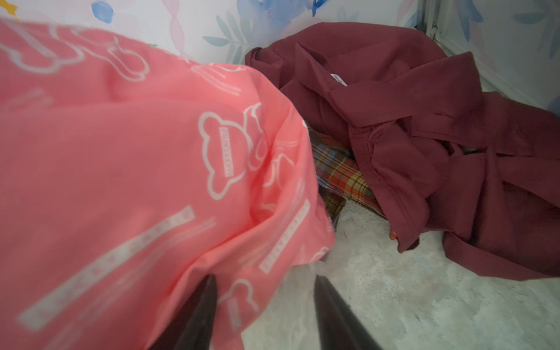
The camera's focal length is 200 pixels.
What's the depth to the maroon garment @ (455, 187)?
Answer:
21.4 centimeters
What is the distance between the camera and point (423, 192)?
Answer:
20.4 centimeters
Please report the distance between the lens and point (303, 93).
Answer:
27.4 centimeters
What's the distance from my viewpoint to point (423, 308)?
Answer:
24.2 centimeters
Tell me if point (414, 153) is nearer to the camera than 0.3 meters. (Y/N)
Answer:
Y
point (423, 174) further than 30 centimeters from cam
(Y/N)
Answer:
N
